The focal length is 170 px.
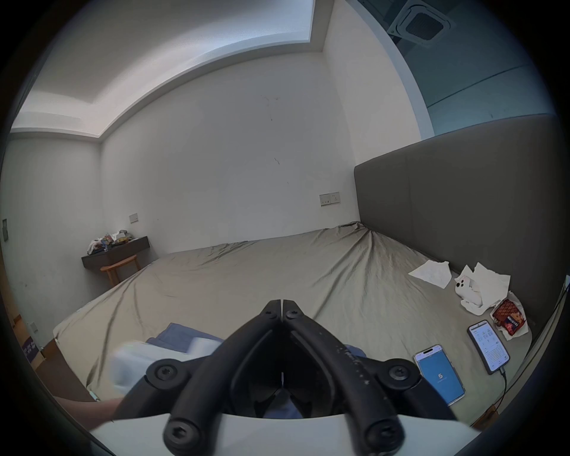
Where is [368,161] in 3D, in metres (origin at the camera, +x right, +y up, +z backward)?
(0.576, 0.462, -1.011)

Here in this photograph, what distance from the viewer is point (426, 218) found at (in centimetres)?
54.6

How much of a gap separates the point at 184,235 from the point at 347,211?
159.8 cm

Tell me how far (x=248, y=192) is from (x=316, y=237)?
68.6 cm

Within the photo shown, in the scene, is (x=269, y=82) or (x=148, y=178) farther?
(x=148, y=178)

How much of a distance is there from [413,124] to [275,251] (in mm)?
1082

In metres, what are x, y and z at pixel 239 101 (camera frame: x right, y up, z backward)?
(-0.427, 1.198, -1.256)

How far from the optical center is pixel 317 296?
55.0cm

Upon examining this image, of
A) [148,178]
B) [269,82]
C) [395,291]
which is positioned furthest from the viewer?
[148,178]

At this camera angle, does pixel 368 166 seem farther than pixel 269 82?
No

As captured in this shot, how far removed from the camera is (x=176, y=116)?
127.8 cm

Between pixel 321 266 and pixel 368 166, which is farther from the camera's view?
pixel 368 166

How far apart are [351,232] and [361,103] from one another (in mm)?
975

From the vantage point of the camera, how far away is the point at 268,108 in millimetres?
1270

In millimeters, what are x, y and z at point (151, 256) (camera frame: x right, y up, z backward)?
(-1598, -336, -1584)

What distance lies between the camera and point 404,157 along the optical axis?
609 millimetres

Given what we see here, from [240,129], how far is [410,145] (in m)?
1.33

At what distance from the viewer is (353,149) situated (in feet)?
4.33

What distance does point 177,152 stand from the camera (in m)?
1.36

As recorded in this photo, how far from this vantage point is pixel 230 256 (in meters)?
1.16

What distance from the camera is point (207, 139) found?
133.5 cm

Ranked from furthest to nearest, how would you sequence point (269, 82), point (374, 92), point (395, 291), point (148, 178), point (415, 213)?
point (148, 178) > point (269, 82) > point (374, 92) > point (415, 213) > point (395, 291)

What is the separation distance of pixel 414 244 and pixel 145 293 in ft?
4.75
